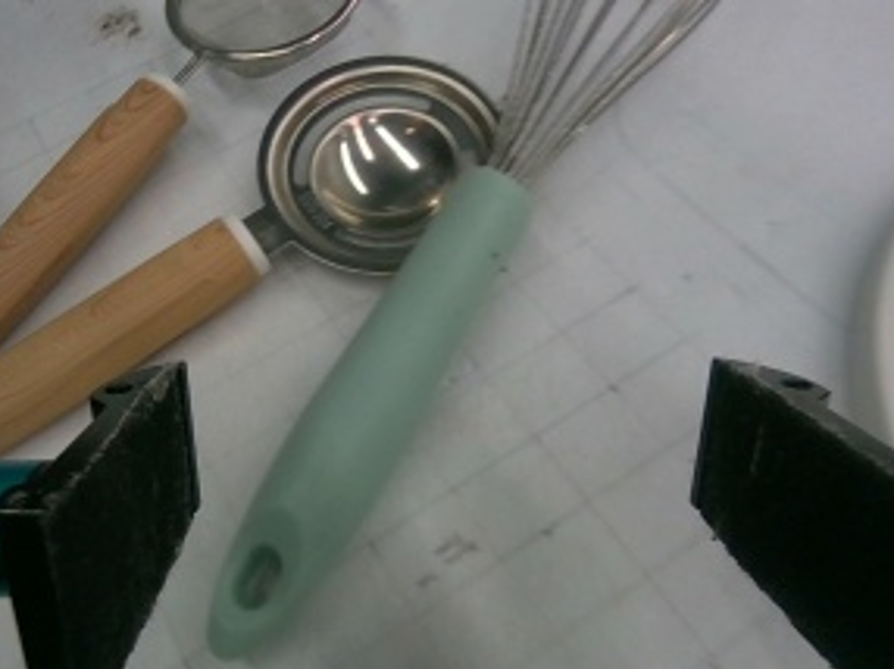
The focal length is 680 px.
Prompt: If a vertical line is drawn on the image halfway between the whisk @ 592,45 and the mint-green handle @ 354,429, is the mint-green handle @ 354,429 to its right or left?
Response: left

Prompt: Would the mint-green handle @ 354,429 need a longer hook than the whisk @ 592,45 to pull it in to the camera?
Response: no

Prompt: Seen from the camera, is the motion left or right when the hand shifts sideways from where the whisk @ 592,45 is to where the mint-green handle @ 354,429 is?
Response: left

